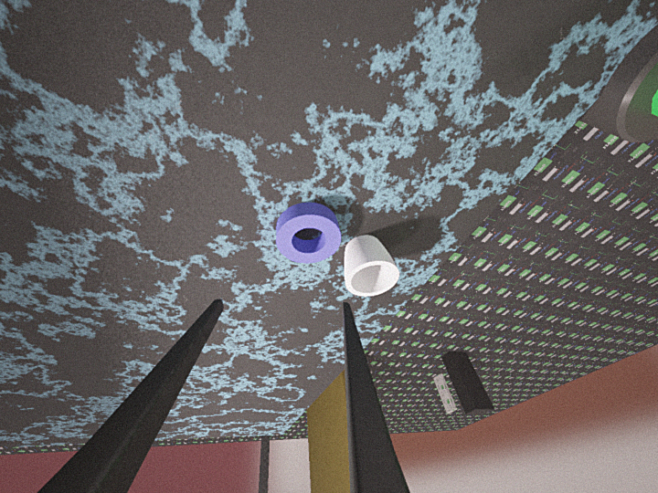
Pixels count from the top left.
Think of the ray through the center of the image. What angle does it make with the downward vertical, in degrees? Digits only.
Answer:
44
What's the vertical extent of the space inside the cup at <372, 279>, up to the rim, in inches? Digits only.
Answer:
1.4
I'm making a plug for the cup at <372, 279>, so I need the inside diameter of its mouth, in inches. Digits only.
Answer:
1.7
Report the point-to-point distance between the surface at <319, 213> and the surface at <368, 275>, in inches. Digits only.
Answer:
3.8
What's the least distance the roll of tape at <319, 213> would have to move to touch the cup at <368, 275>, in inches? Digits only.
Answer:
0.5
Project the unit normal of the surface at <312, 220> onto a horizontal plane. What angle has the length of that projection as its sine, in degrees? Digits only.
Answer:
0
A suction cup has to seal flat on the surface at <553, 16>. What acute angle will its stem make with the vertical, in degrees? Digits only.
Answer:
0
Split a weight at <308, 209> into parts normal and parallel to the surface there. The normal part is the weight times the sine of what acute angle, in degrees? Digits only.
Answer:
0
